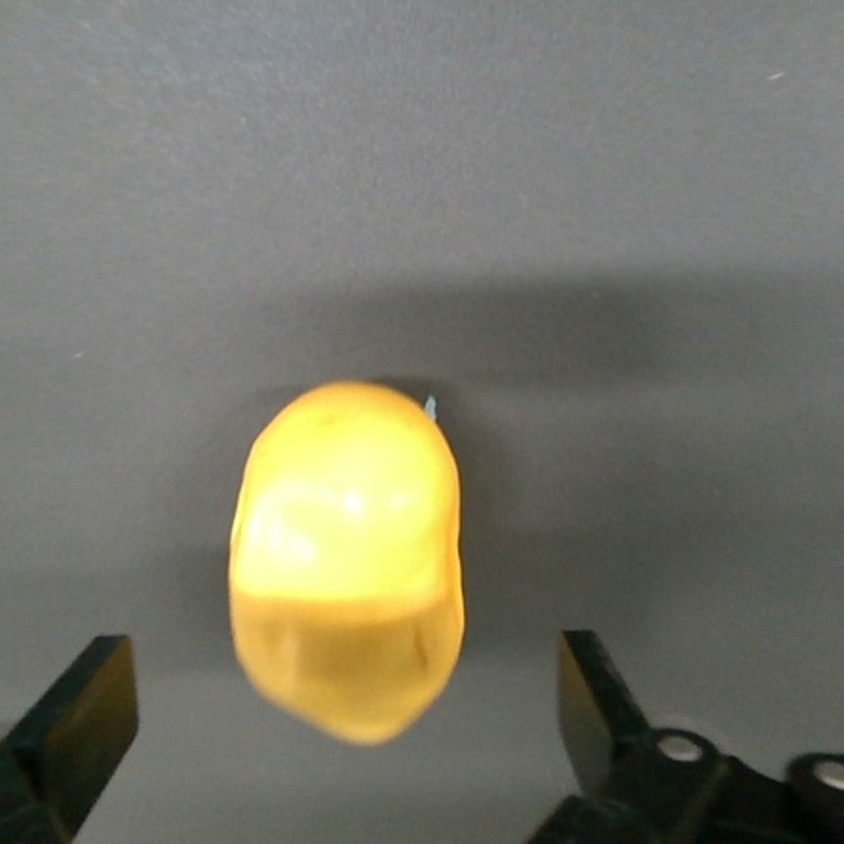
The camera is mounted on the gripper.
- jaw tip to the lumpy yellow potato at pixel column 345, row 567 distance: 1 inch
